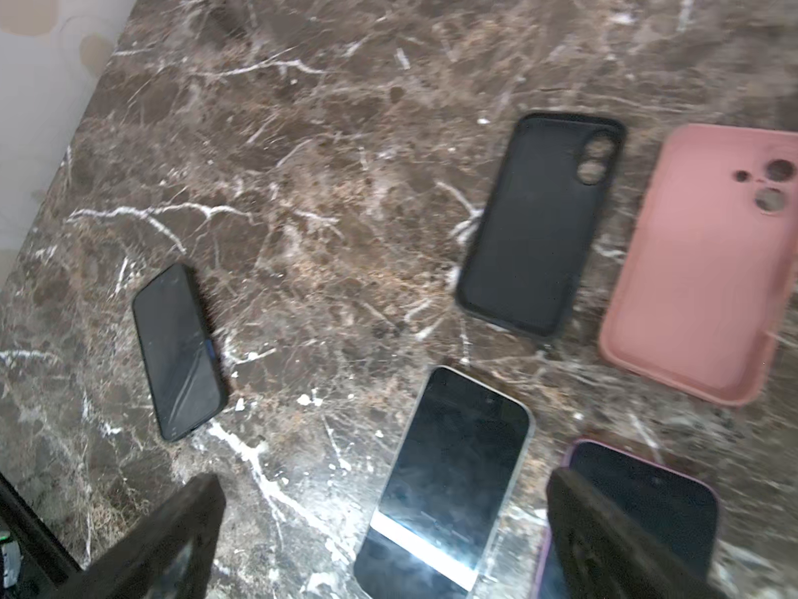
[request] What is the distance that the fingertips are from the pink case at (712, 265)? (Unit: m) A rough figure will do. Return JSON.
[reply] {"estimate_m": 0.23}
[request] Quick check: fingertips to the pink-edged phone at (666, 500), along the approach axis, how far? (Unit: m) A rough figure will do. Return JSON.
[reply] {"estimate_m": 0.05}
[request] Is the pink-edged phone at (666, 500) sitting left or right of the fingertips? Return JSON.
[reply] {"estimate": "right"}
